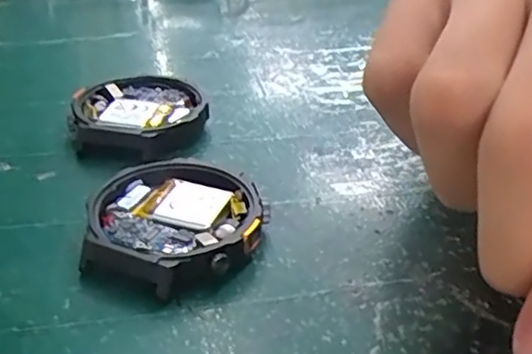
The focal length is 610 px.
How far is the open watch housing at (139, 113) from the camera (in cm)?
22.6
